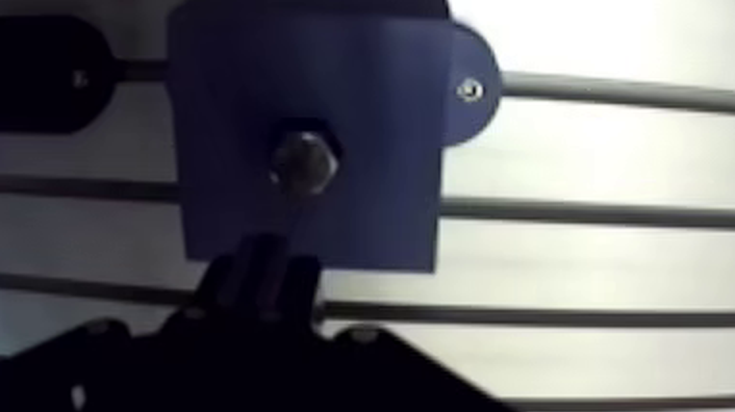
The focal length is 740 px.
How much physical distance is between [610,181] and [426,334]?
0.100 m

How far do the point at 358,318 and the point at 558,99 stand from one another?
0.405 ft

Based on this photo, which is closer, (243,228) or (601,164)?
(243,228)

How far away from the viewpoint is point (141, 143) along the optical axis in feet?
0.913

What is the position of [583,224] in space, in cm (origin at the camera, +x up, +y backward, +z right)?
(-0.7, -28.3, 8.5)

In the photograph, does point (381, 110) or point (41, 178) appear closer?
point (381, 110)

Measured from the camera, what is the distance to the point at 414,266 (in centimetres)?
21.3

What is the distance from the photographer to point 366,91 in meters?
0.192

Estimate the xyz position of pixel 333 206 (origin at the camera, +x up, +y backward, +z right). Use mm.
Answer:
(0, -206, -9)

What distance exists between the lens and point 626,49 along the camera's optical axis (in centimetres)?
24.9

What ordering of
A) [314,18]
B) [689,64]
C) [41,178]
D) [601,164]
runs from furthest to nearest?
1. [41,178]
2. [601,164]
3. [689,64]
4. [314,18]

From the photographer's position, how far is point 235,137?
19.9cm

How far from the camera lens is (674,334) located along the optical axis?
0.304m

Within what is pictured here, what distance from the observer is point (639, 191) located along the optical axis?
274mm

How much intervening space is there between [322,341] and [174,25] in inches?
3.97

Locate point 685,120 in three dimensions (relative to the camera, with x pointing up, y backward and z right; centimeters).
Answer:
(3.2, -26.0, 12.0)

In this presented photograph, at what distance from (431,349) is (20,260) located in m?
0.188

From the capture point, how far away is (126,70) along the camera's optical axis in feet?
0.883

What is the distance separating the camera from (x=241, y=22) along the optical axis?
0.612 ft

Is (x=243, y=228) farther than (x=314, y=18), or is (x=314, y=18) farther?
(x=243, y=228)

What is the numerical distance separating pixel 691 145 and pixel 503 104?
0.251 ft

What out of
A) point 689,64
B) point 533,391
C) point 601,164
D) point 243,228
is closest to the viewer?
point 243,228

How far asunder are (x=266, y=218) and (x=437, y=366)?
10.0 cm
